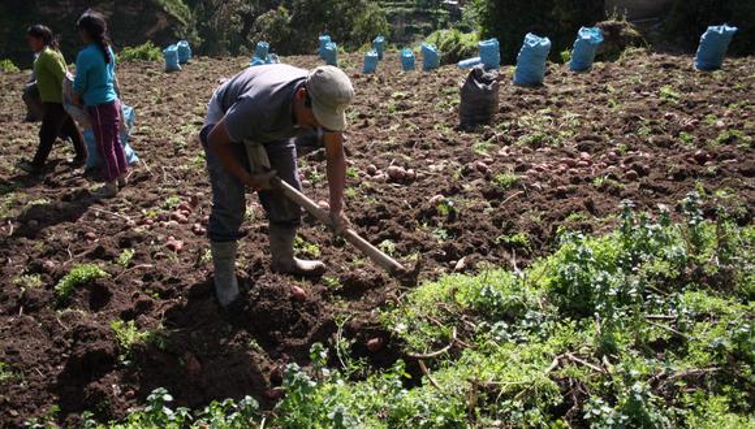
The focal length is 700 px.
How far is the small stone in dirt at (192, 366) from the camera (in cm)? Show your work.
Edge pixels: (187, 351), (196, 376)
Physical size ≈ 13.4 cm
Apparent size = √((196 - 187)² + (376 - 351)²) = 27 px
Depth = focal length × physical size / apparent size = 700 × 13.4 / 27 = 347.4 cm
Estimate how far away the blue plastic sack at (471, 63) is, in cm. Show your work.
Edge pixels: (458, 66), (480, 60)
Physical size ≈ 34.8 cm
Apparent size = √((480 - 458)² + (66 - 60)²) = 23 px
Depth = focal length × physical size / apparent size = 700 × 34.8 / 23 = 1059.1 cm
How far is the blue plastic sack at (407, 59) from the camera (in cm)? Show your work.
Edge pixels: (407, 47), (408, 71)
Physical size ≈ 39.1 cm
Apparent size = √((408 - 407)² + (71 - 47)²) = 24 px
Depth = focal length × physical size / apparent size = 700 × 39.1 / 24 = 1140.4 cm
